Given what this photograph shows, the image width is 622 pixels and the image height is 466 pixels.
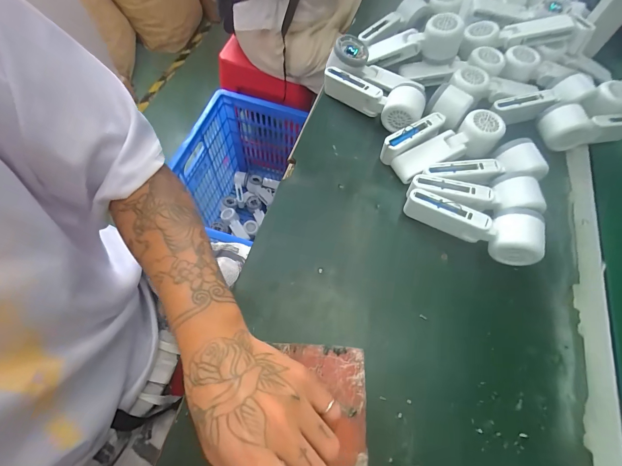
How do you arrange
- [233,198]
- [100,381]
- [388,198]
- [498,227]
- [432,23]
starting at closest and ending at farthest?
[100,381] → [498,227] → [388,198] → [432,23] → [233,198]

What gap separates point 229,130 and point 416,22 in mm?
706

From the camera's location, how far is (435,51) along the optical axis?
1.699 feet

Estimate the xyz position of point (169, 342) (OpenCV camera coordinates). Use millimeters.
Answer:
(-214, 165, 476)

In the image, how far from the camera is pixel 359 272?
0.40 m

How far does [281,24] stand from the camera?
799 mm

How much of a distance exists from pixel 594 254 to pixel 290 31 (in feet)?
2.68

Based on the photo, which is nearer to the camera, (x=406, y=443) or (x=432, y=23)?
(x=406, y=443)

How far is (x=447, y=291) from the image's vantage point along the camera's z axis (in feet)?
1.27

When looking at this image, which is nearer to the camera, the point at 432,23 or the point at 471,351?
the point at 471,351

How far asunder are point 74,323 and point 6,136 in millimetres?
172

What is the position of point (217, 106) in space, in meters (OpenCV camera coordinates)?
(-0.293, -0.394, 0.978)

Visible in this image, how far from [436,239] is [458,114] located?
0.20 meters

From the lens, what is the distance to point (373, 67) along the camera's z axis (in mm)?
518

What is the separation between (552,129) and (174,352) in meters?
0.66

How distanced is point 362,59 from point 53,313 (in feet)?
1.69

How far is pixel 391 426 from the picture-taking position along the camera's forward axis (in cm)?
32.2

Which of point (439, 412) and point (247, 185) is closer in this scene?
point (439, 412)

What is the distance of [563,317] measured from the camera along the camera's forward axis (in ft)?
1.22

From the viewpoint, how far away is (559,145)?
48.2 centimetres

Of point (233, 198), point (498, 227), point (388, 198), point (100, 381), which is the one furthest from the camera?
point (233, 198)

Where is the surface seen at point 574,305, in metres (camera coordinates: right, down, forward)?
(0.315, 0.087, 0.376)

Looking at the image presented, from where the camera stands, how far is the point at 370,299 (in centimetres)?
38.0
